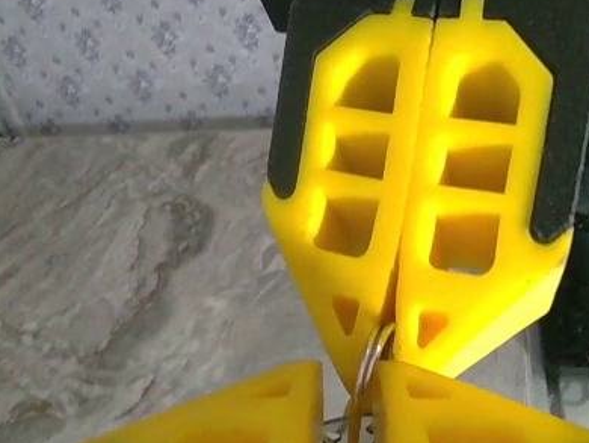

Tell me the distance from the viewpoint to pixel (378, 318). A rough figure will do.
95 mm
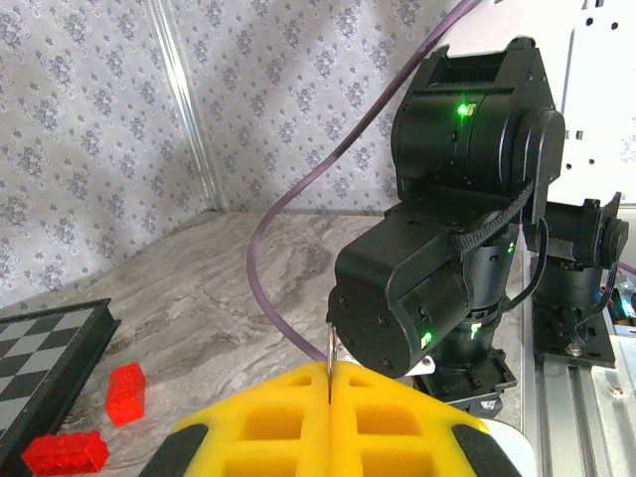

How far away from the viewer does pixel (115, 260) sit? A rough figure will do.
795 mm
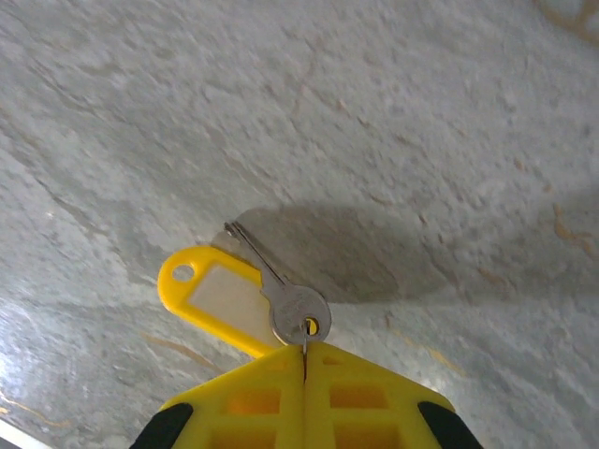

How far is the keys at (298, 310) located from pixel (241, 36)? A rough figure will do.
76 mm
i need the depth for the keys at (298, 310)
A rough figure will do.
104 mm
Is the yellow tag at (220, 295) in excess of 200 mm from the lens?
no
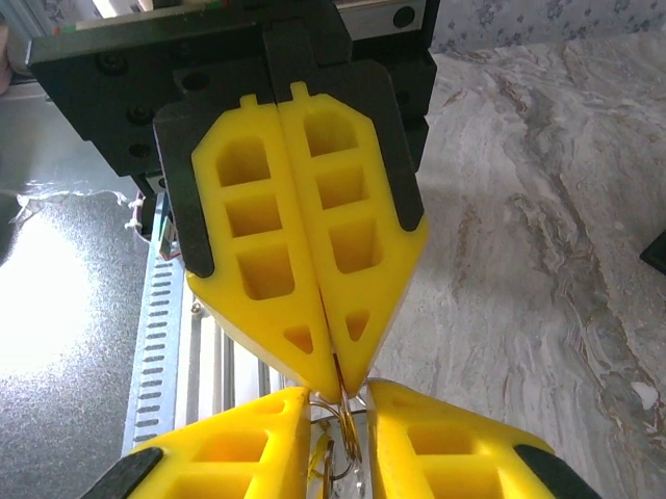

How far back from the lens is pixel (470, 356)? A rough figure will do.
350 mm
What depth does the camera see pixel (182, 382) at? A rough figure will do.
344 mm
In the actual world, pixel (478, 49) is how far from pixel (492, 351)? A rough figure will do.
558 mm
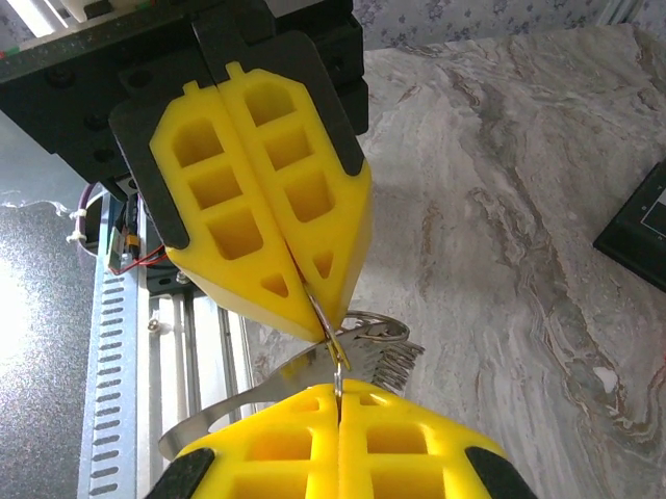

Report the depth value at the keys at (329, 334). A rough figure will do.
94 mm
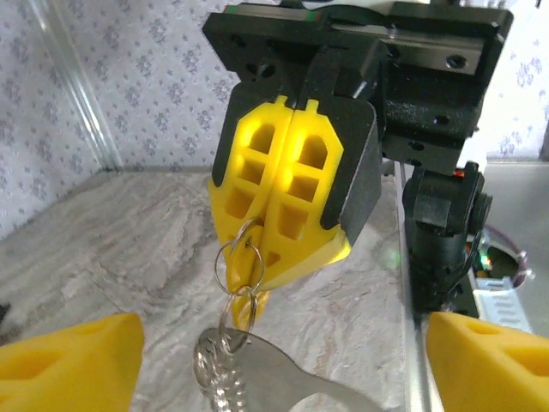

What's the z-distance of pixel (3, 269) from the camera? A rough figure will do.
557 mm
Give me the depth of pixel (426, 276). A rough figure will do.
419 mm
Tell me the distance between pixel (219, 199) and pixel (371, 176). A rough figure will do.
54 mm
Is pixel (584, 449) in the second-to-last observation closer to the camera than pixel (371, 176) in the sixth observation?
no
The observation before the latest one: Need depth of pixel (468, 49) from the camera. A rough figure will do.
623 mm
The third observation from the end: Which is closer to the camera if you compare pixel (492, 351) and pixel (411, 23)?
pixel (411, 23)
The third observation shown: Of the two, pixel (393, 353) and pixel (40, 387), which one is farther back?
pixel (40, 387)
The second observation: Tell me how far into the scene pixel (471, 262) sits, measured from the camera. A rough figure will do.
224 mm
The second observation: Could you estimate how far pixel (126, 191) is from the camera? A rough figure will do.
812 mm
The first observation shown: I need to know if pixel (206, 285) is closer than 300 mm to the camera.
no
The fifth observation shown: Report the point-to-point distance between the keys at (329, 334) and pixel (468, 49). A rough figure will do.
657 mm
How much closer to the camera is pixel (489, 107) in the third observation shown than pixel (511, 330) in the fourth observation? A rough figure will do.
274 mm
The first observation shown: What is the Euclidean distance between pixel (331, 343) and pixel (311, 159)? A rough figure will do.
30 mm
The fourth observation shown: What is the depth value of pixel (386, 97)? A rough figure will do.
89 mm
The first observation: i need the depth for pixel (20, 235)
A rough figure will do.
646 mm
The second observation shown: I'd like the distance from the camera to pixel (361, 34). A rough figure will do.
719 mm
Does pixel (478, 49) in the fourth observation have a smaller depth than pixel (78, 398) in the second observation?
no
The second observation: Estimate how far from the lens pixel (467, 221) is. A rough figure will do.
201 mm
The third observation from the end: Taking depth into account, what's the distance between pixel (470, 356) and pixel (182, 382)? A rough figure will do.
248 mm
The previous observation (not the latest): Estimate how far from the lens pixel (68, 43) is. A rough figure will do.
98 mm
